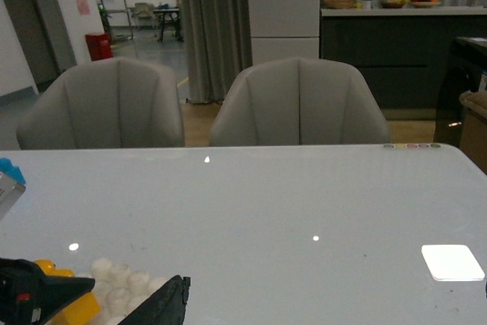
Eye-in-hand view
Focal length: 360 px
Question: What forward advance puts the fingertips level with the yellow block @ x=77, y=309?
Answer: 179 mm

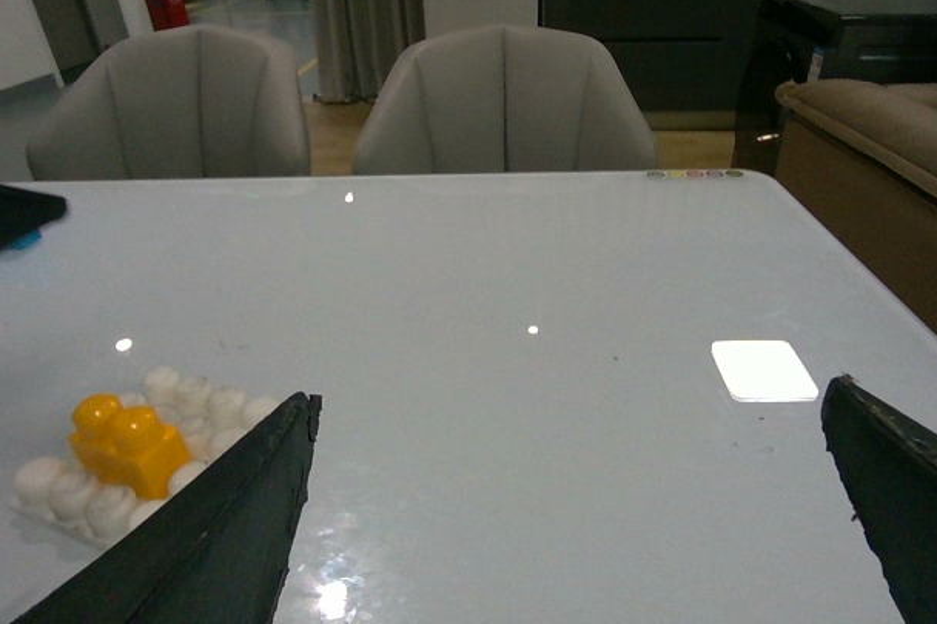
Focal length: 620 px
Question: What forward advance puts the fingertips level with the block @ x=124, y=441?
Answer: 182 mm

